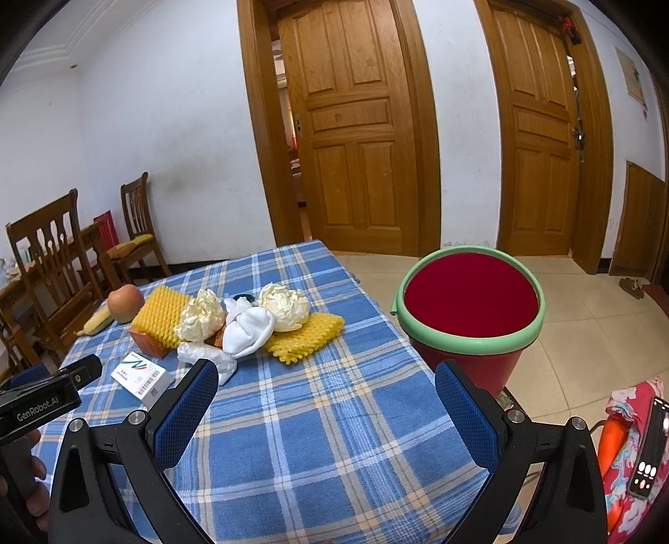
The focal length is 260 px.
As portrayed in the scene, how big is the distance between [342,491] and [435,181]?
135.7 centimetres

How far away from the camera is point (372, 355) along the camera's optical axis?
25.6cm

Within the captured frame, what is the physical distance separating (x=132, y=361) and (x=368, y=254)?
165.4 cm

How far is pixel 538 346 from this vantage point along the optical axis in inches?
31.98

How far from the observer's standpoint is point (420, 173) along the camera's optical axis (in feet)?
4.223

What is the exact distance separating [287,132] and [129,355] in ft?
5.996

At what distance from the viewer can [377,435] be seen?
175 millimetres

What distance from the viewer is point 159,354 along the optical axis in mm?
276

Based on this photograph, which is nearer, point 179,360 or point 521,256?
point 179,360

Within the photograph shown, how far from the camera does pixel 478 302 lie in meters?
0.466

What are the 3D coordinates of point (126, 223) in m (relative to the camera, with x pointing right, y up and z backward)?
(-1.667, 0.520, -1.604)

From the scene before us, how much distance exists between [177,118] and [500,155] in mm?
1953

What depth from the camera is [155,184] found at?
4.918 ft

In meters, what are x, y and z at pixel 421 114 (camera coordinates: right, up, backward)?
(0.462, 0.851, -1.014)

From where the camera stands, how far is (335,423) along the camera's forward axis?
0.191 metres

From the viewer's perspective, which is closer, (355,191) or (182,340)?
(182,340)

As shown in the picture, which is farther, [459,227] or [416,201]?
[416,201]

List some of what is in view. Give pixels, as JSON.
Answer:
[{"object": "phone", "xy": [647, 447]}]
